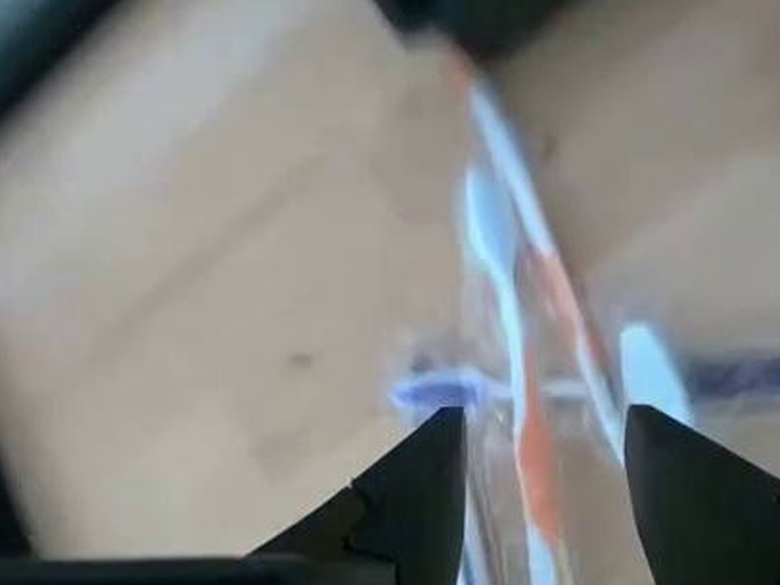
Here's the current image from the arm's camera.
**The toothbrush located at <489, 227> sideways from the fingers: how far? [centimetres]**
0.9 to the left

**How far in the gripper's pointing direction does the toothbrush located at <489, 227> lie beyond the fingertips? [centimetres] Number only.**
9.9

